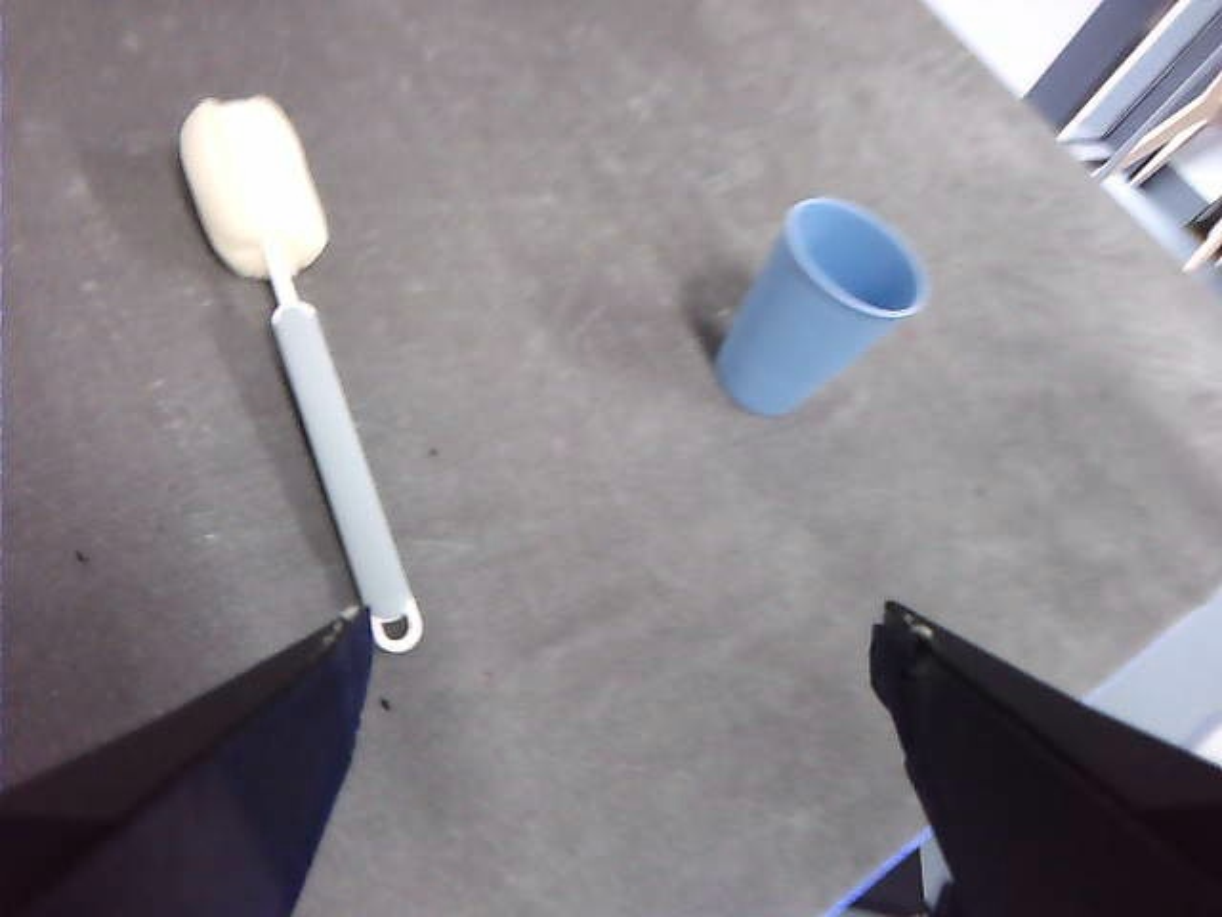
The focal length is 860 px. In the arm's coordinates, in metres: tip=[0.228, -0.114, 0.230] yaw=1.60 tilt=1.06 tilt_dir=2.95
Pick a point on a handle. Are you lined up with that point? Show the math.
Handle: pixel (375, 564)
Spot straight below the gripper: below the picture
Gap right in the picture ≈ -0.029 m
Gap up in the picture ≈ 0.123 m
Picture right, in the arm's axes = (cos(yaw), sin(yaw)) = (cos(1.60), sin(1.60)) = (-0.029, 1.000)
Picture up, in the arm's axes = (-sin(yaw), cos(yaw)) = (-1.000, -0.029)
Move = gap right × picture right + gap up × picture up = -0.029 × (-0.029, 1.000) + 0.123 × (-1.000, -0.029) = (-0.122, -0.033) m
New position = tip + move = (0.228, -0.114) + (-0.122, -0.033) = (0.106, -0.147) m
Length of the move = √((-0.122)² + (-0.033)²) = 0.126 m
Lined up (within 0.02 m)? 0.126 ≥ 0.02, so no
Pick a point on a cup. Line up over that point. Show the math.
Cup: pixel (795, 335)
Spot straight below the gripper: below the picture
Gap right in the picture ≈ 0.156 m
Gap up in the picture ≈ 0.274 m
Picture right, in the arm's axes = (cos(yaw), sin(yaw)) = (cos(1.60), sin(1.60)) = (-0.029, 1.000)
Picture up, in the arm's axes = (-sin(yaw), cos(yaw)) = (-1.000, -0.029)
Move = gap right × picture right + gap up × picture up = 0.156 × (-0.029, 1.000) + 0.274 × (-1.000, -0.029) = (-0.279, 0.148) m
New position = tip + move = (0.228, -0.114) + (-0.279, 0.148) = (-0.051, 0.034) m
Length of the move = √((-0.279)² + 0.148²) = 0.316 m
Lined up before the move (within 0.02 m)? 0.316 ≥ 0.02, so no
